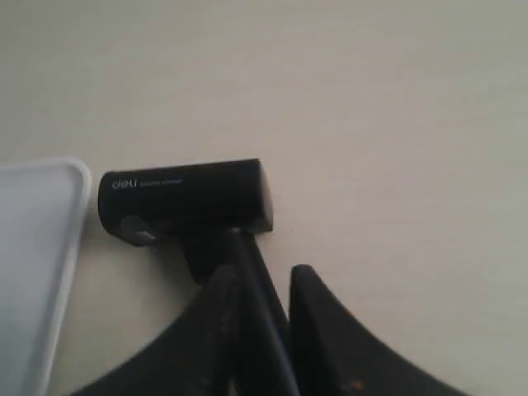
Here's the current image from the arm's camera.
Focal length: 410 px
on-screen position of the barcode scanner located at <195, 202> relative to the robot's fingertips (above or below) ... Above.
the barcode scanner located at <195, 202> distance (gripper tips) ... 10.6 centimeters.
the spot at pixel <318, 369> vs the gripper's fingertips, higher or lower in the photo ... Lower.
